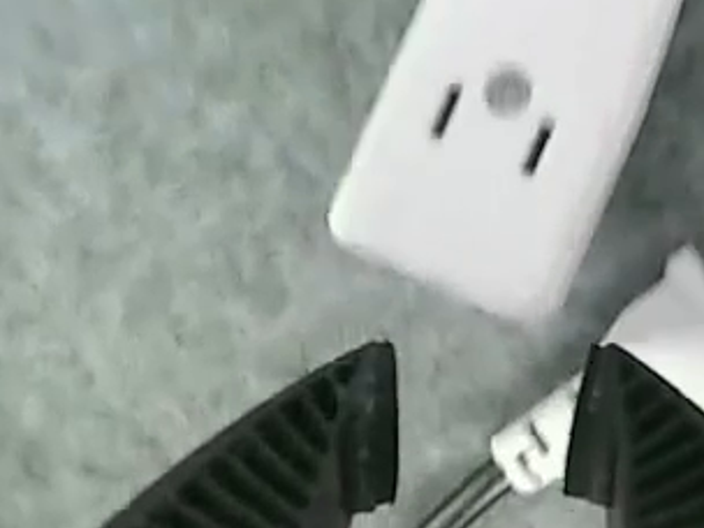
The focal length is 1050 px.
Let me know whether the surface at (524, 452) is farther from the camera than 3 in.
Yes.
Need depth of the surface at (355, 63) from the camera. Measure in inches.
Approximately 6.5 in.
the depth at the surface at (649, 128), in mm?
Its depth is about 142 mm.
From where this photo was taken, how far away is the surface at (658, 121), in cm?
Depth: 14.2 cm.
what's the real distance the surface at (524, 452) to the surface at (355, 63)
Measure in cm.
They're about 6.5 cm apart.
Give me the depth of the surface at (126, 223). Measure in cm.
It's about 19.6 cm away.
